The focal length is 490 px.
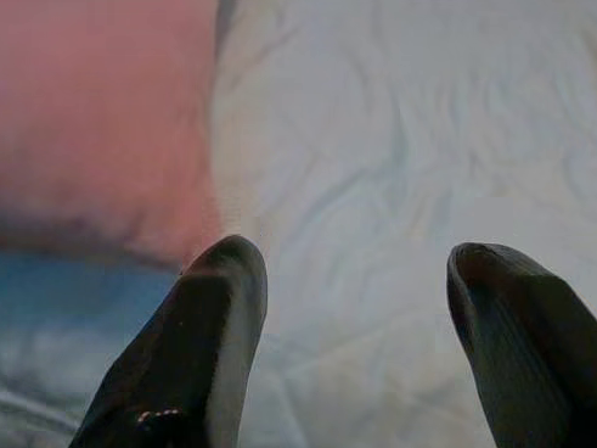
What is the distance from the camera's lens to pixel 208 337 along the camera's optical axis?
0.219 feet

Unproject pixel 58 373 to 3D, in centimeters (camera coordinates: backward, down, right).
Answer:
(-25.2, 7.4, -11.9)

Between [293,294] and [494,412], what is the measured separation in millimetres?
186

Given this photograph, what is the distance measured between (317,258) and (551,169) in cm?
19.9

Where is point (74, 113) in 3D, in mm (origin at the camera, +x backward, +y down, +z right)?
(-195, -43, -87)

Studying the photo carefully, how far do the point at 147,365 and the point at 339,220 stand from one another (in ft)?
0.773

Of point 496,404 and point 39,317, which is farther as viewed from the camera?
point 39,317

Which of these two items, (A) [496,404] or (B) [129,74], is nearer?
(A) [496,404]

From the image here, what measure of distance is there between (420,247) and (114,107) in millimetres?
180

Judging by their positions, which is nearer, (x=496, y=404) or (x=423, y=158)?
(x=496, y=404)

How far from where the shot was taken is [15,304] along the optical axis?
0.257m

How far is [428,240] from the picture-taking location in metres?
0.295

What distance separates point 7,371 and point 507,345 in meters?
0.257

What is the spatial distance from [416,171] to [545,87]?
19.4 cm

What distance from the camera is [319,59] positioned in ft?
1.335

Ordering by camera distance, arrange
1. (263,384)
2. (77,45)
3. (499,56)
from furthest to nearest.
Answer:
(499,56) > (263,384) > (77,45)

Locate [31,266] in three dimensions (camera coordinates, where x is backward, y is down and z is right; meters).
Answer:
(-0.262, 0.022, -0.138)

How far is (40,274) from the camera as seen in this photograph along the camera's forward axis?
0.262 meters

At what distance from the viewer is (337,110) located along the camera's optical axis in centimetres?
36.4

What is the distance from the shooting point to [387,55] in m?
0.427

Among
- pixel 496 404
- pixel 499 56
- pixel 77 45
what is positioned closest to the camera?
pixel 496 404

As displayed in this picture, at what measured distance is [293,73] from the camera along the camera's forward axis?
1.266 ft

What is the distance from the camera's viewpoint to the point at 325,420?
0.807 ft
